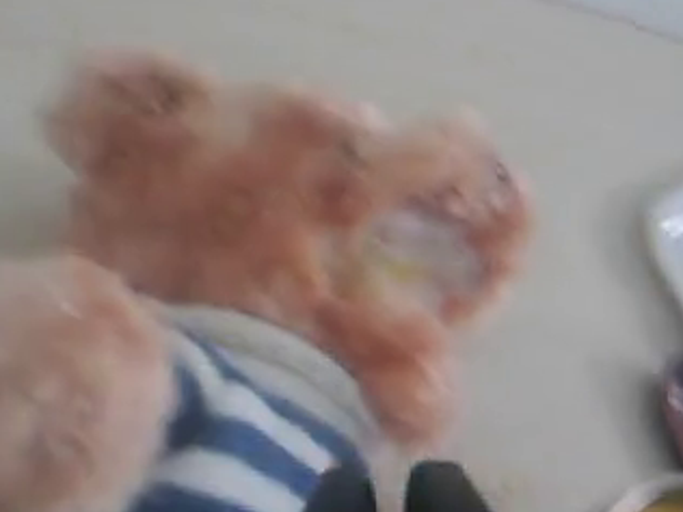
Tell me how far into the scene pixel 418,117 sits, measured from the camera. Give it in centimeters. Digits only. 43.2
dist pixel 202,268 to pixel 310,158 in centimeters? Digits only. 3.4
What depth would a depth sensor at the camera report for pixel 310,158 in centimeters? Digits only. 23.4
